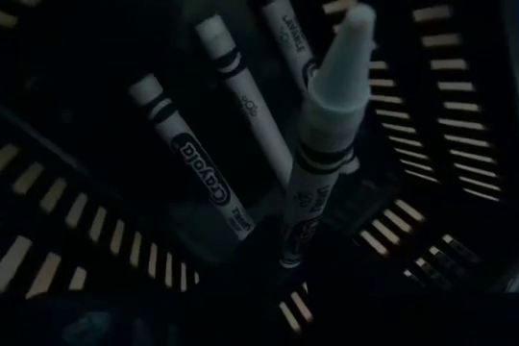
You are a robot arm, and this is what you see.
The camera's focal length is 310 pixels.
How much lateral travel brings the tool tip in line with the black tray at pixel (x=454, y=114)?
right by 1.6 in
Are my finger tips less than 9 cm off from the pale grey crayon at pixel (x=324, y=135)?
yes
